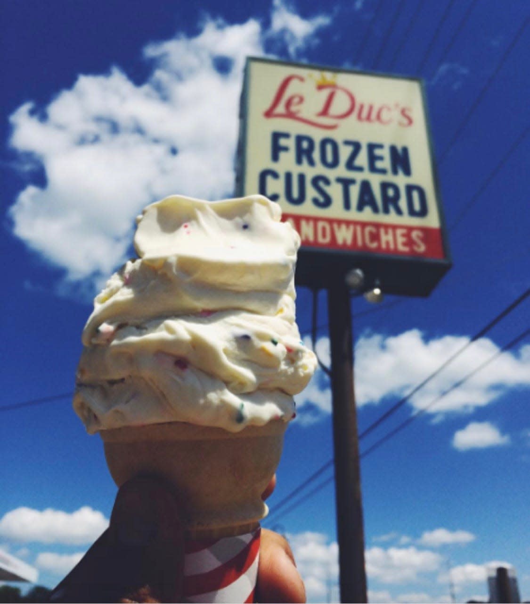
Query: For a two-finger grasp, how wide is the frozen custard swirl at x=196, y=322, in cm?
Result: 6.9 centimetres
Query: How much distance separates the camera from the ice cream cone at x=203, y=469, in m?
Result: 0.255 metres
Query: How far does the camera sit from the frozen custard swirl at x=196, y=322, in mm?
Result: 257 millimetres
